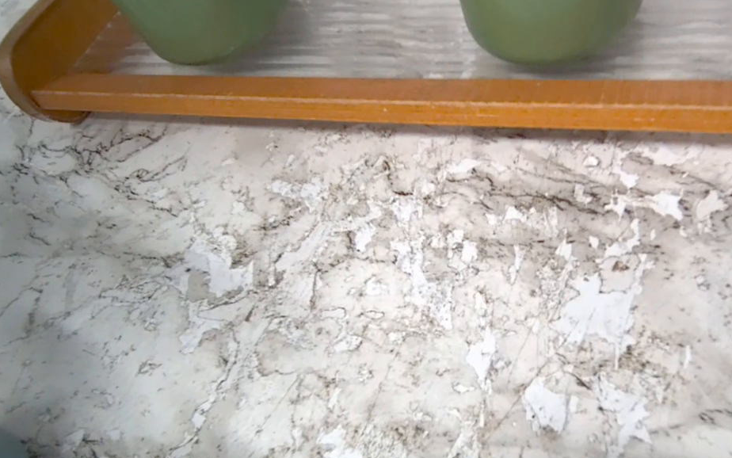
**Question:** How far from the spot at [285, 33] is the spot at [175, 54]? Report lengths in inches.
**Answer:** About 2.1 in

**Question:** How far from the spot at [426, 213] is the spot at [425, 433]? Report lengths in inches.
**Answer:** About 3.3 in

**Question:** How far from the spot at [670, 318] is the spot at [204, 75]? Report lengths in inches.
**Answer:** About 9.6 in

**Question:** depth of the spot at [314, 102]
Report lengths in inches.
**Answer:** About 9.3 in

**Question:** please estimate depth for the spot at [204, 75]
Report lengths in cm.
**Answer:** About 30.0 cm

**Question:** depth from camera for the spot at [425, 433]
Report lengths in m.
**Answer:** About 0.162 m

